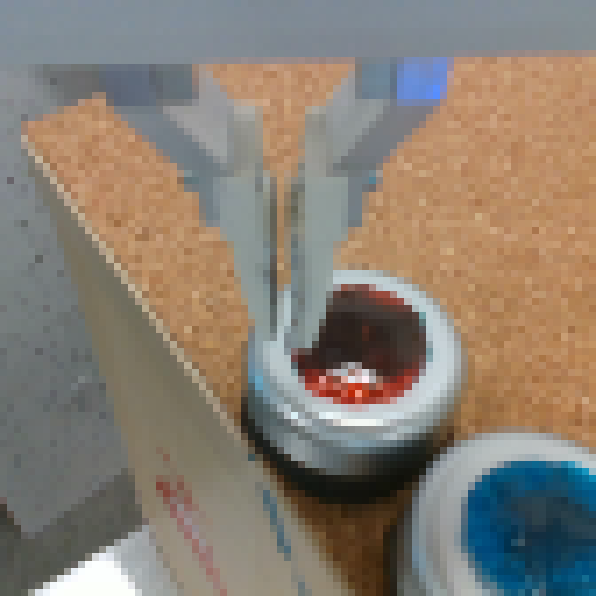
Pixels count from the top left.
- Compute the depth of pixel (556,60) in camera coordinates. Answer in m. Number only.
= 0.382
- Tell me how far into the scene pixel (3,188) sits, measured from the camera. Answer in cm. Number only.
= 105.1
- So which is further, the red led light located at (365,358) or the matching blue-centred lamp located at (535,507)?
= red led light
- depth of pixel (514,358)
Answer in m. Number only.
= 0.266
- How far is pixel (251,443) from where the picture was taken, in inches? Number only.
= 9.4
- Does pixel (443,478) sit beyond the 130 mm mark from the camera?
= Yes
